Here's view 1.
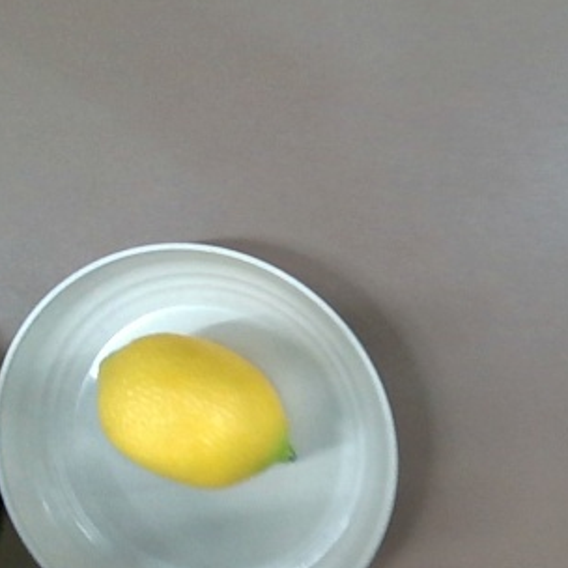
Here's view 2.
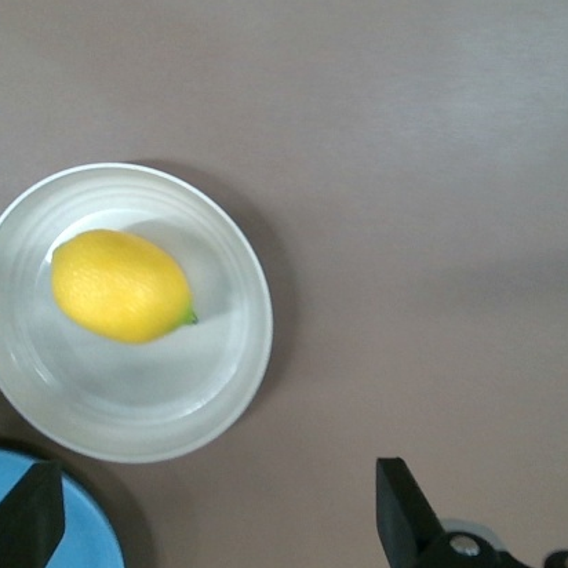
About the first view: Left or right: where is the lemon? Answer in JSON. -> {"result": "left"}
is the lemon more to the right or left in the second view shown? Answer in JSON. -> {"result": "left"}
